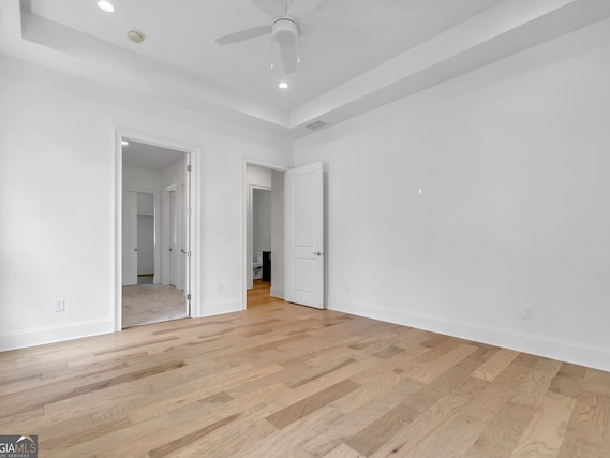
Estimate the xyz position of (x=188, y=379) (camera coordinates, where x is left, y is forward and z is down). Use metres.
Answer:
(0.90, 2.40, 1.16)

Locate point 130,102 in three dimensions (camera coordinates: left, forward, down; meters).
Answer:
(2.14, 3.83, -1.56)

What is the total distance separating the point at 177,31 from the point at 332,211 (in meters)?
3.02

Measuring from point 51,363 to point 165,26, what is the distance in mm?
3281

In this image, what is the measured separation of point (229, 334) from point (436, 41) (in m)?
3.88

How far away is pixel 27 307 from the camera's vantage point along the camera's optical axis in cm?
316

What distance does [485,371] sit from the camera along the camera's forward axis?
2.50 metres

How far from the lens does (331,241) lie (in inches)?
194

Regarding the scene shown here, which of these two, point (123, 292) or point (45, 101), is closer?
point (45, 101)

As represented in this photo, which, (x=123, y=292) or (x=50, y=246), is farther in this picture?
(x=123, y=292)

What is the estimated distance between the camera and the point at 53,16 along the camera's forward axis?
2904 millimetres

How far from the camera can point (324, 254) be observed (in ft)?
16.3

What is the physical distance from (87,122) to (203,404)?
3.35 meters

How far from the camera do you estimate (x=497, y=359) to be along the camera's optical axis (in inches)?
108

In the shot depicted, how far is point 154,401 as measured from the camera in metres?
2.07

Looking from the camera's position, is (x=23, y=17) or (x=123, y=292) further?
(x=123, y=292)

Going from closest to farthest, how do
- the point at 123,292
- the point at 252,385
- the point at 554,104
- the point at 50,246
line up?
1. the point at 252,385
2. the point at 554,104
3. the point at 50,246
4. the point at 123,292

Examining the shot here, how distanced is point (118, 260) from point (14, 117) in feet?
5.69

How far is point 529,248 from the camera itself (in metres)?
2.92

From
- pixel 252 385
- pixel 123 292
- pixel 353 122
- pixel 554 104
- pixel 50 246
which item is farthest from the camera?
pixel 123 292

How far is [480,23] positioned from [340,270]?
341 cm

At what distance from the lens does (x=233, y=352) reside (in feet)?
9.76

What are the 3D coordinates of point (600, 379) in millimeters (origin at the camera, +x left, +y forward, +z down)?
(-2295, 2329, 1164)
